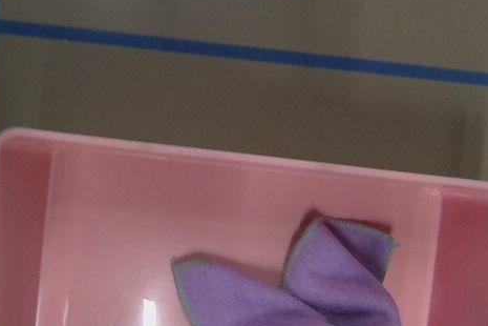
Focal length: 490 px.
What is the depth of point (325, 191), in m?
0.376
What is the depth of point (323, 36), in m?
0.374
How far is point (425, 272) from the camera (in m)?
0.384
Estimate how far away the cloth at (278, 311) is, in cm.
34.6
